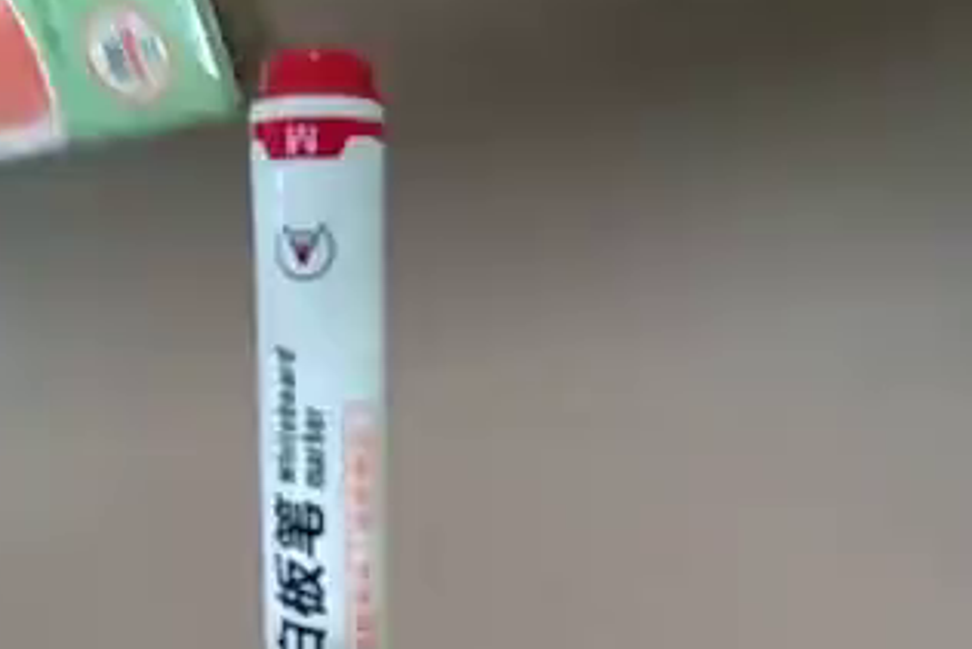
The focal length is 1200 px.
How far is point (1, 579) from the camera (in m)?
0.545
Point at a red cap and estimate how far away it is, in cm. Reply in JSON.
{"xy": [293, 72], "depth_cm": 12.1}
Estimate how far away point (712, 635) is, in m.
0.493
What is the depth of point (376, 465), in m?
0.132
